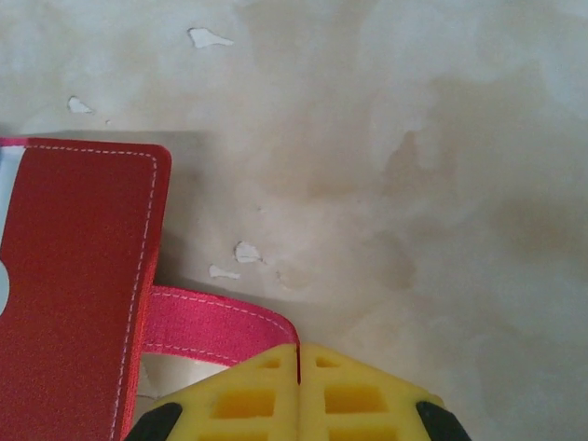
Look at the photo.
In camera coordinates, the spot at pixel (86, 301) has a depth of 10.7cm.
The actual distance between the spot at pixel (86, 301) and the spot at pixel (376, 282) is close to 8.6cm.
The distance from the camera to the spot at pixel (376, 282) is 10.5cm.
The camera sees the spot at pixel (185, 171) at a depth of 12.0cm.
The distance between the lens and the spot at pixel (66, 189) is 11.4cm.
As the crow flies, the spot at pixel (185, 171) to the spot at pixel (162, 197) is 1.6cm.
